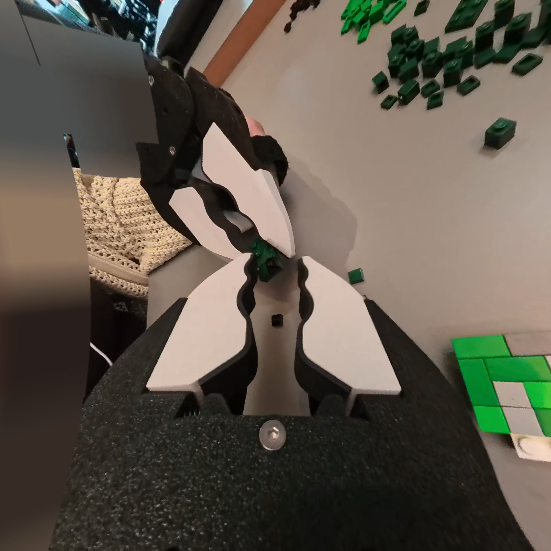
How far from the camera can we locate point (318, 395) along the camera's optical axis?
2.83 inches

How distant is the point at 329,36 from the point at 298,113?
0.276ft

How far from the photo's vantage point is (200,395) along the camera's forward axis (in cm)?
6.2

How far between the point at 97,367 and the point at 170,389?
0.247 metres

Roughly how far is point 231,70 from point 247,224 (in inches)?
13.12

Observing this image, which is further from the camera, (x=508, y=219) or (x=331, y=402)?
(x=508, y=219)

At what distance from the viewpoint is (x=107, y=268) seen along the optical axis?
30.5cm

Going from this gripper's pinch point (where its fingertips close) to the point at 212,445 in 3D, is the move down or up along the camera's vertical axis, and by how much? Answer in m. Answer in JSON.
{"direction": "down", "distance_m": 0.045}

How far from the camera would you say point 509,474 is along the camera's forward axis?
86 mm

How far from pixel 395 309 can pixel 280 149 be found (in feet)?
0.423

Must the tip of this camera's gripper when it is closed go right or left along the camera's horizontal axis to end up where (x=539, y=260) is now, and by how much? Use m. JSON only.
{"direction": "right", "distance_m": 0.111}

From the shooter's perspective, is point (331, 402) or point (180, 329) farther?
point (180, 329)

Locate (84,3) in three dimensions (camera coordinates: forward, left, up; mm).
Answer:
(2778, 2291, 3264)

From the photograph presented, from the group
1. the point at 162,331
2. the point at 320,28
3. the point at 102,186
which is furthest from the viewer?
the point at 102,186

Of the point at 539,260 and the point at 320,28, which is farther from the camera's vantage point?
the point at 320,28

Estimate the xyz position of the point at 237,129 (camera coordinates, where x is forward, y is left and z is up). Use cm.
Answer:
(13.2, 2.2, 8.3)

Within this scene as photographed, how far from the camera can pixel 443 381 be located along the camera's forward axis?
64 mm

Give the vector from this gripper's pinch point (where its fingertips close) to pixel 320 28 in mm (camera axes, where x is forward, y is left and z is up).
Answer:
(102, -48, 253)

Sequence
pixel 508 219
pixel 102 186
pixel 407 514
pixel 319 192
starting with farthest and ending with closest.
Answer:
pixel 102 186 → pixel 319 192 → pixel 508 219 → pixel 407 514

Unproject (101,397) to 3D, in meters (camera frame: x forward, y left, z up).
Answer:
(0.059, 0.045, -0.031)

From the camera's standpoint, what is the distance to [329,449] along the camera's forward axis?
4.7 cm

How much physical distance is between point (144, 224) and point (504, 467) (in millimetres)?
370

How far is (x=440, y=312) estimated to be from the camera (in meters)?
0.114

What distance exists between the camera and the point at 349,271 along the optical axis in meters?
0.149

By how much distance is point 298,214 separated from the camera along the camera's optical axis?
192 mm

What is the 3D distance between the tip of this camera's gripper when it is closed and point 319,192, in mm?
78

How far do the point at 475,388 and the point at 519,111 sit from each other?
0.137 metres
